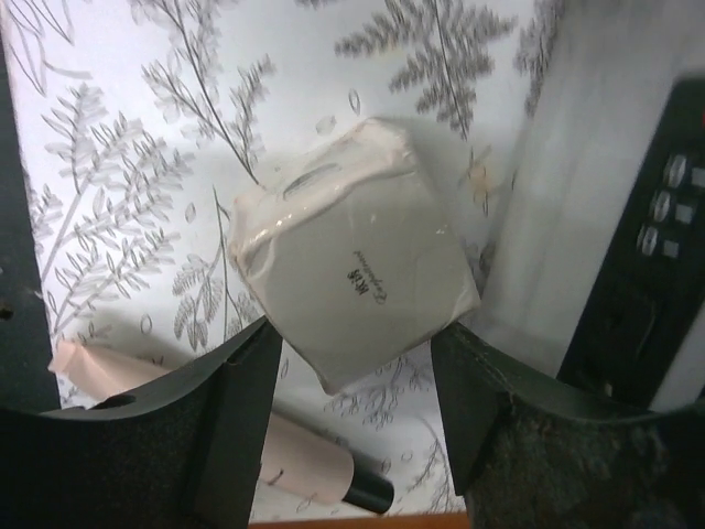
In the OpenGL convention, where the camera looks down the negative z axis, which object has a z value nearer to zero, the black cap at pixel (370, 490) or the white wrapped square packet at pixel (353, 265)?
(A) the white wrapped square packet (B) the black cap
(A)
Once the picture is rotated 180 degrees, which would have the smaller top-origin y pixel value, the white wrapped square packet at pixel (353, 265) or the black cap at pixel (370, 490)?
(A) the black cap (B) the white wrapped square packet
(A)
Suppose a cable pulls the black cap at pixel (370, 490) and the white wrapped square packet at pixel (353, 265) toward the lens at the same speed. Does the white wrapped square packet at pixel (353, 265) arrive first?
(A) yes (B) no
(A)
